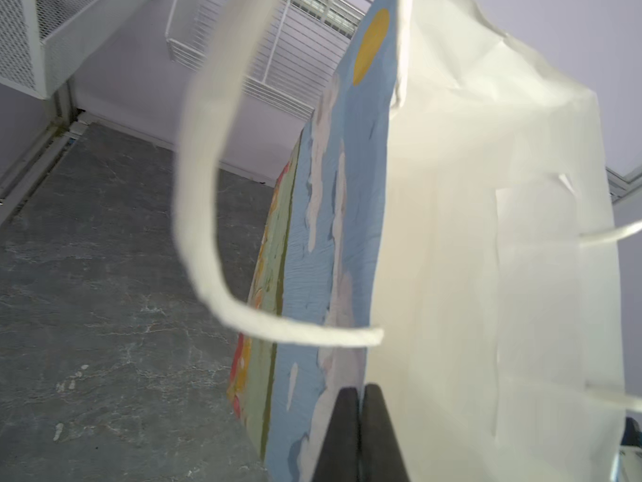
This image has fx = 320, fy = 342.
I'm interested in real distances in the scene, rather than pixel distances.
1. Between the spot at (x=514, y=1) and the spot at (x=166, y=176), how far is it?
about 687 millimetres
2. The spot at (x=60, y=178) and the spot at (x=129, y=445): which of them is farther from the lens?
the spot at (x=60, y=178)
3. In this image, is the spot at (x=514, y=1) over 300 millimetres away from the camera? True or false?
true
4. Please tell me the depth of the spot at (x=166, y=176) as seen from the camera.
about 662 millimetres
